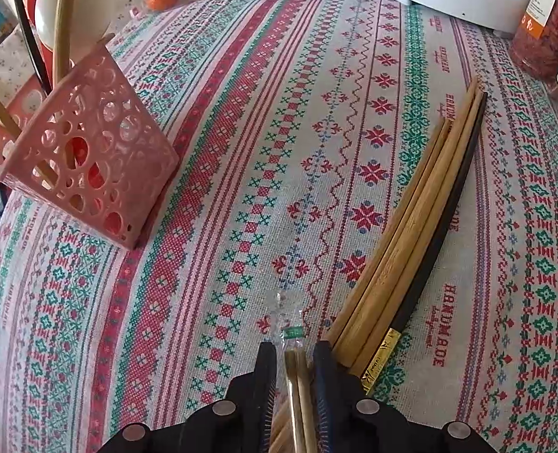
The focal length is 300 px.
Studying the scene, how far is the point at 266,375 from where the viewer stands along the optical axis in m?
0.09

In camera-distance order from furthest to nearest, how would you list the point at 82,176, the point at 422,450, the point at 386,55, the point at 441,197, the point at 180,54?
1. the point at 180,54
2. the point at 386,55
3. the point at 441,197
4. the point at 82,176
5. the point at 422,450

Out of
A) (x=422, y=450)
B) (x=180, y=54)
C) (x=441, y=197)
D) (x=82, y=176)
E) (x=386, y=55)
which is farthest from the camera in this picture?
(x=180, y=54)

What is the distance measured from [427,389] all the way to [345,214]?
0.10 m

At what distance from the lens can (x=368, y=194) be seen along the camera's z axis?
153 mm

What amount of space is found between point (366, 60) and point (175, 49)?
17.7 cm

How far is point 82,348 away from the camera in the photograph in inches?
5.57

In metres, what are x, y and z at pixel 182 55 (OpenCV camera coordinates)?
(-0.090, -0.163, 0.235)

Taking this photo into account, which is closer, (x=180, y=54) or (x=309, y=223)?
(x=309, y=223)

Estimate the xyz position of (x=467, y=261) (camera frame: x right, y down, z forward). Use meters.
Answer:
(0.096, 0.014, 0.130)

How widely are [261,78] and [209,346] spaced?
0.18 meters

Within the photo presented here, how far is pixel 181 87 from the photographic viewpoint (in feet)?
0.70

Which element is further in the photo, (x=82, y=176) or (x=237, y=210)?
(x=237, y=210)

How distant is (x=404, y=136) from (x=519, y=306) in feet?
0.39

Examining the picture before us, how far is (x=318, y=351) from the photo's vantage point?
103 mm

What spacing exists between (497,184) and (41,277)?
1.036ft

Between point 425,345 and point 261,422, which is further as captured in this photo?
point 425,345

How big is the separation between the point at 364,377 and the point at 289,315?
4.5 centimetres

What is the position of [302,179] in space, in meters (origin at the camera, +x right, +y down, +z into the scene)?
(0.013, -0.025, 0.161)

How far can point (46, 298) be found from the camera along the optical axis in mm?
161

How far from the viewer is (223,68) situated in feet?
0.71

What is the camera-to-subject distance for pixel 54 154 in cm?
9.4

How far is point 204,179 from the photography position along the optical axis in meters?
0.17
